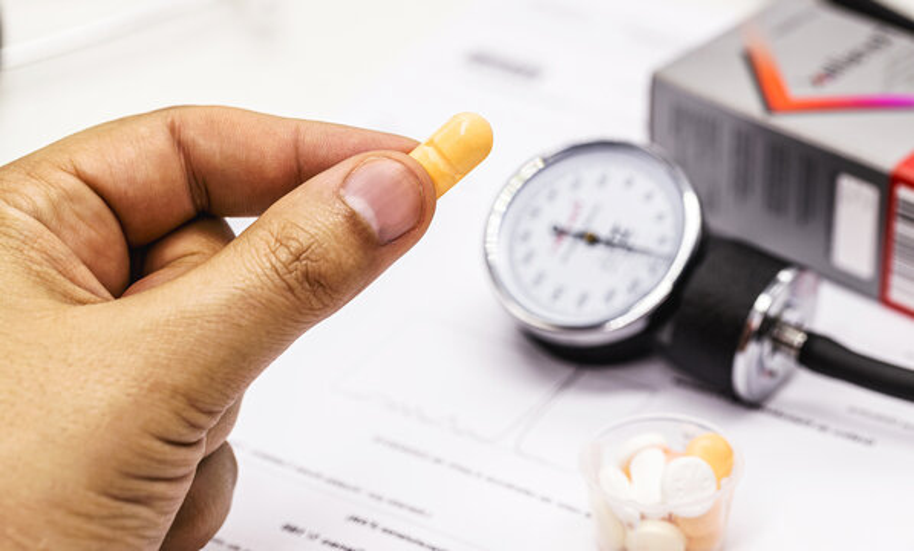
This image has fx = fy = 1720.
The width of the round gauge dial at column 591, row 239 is five centimetres.
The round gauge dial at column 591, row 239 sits thirty-seven centimetres from the camera.
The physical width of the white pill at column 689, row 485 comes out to one centimetre.
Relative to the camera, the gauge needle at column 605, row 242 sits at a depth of thirty-seven centimetres.
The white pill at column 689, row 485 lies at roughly thirty-one centimetres from the camera.
